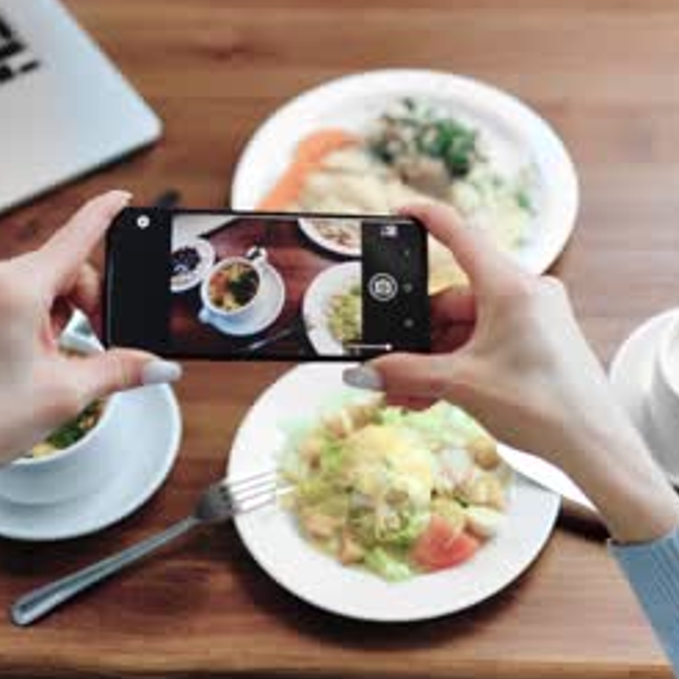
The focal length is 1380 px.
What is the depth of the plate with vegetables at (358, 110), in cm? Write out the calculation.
Endpoints: (244, 145), (579, 215)
Physical size: about 30.3 cm
Apparent size = sqrt((579 - 244)^2 + (215 - 145)^2) = 342 px
Distance from the camera = focal length * physical size / apparent size = 1380 * 30.3 / 342 = 122.3 cm
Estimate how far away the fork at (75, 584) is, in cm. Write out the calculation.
Endpoints: (10, 611), (277, 475)
Physical size: about 22.1 cm
Apparent size = sqrt((277 - 10)^2 + (611 - 475)^2) = 300 px
Distance from the camera = focal length * physical size / apparent size = 1380 * 22.1 / 300 = 101.7 cm
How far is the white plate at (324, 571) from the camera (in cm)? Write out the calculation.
Endpoints: (244, 416), (515, 580)
Physical size: about 22.7 cm
Apparent size = sqrt((515 - 244)^2 + (580 - 416)^2) = 317 px
Distance from the camera = focal length * physical size / apparent size = 1380 * 22.7 / 317 = 98.8 cm
